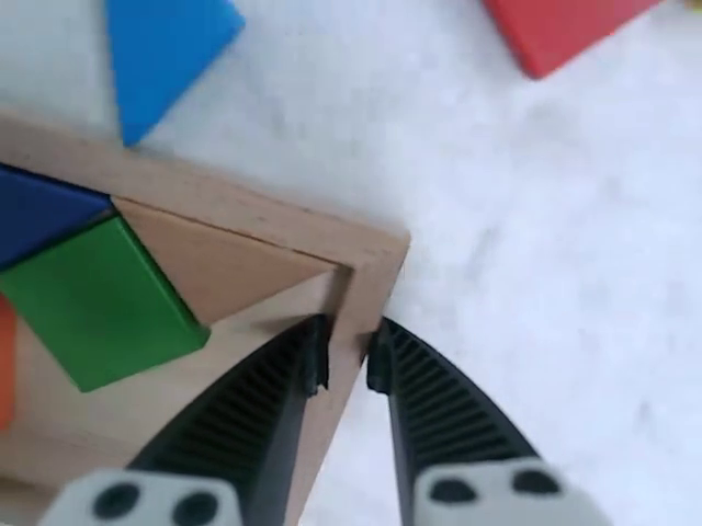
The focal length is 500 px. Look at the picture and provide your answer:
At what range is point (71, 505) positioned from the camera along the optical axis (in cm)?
7.0

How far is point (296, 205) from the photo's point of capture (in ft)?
0.370

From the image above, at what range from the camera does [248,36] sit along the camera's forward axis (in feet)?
0.333

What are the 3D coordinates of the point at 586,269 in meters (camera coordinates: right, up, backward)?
(0.057, -0.003, -0.119)

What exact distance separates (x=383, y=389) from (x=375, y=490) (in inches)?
2.10

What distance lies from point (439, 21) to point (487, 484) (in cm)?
8.4

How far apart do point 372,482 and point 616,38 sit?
0.422 ft

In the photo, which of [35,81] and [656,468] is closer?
[35,81]

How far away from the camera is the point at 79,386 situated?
133mm

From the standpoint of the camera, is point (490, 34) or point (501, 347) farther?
point (501, 347)

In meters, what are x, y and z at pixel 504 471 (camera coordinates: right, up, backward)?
(0.024, -0.033, -0.076)

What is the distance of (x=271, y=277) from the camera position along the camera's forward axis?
0.122m

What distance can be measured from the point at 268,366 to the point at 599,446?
9.7 centimetres

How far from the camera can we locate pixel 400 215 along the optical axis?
0.114 meters

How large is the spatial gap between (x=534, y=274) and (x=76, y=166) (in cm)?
10.8

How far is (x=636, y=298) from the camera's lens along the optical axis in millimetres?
122

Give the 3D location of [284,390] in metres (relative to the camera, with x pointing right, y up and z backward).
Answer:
(-0.012, -0.027, -0.100)

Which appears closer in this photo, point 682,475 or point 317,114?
point 317,114

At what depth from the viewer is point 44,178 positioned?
0.113 m

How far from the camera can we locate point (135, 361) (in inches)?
5.12

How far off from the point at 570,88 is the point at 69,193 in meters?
0.110
